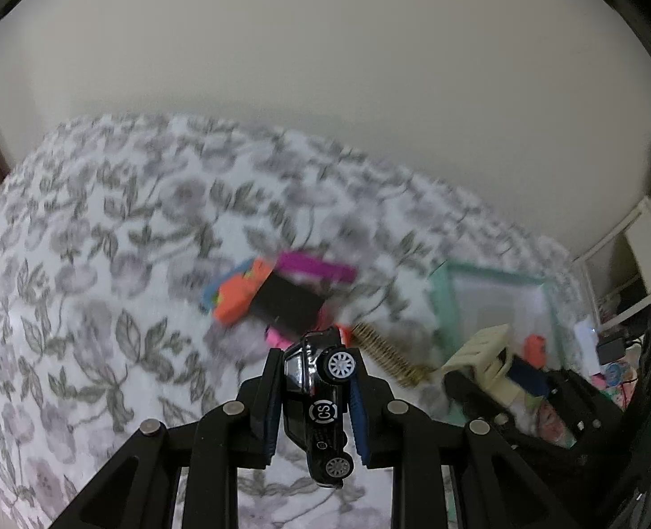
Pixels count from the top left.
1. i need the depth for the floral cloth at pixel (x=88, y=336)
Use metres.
0.187 metres
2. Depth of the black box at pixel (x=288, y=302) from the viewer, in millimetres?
211 millimetres
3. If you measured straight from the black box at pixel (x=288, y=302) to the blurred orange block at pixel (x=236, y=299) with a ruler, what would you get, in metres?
0.051 metres
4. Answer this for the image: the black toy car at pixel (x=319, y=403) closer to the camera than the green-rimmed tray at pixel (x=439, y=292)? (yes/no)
Yes
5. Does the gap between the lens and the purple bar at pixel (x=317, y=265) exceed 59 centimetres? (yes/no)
No
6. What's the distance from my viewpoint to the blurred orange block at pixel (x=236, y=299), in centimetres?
22.7 centimetres
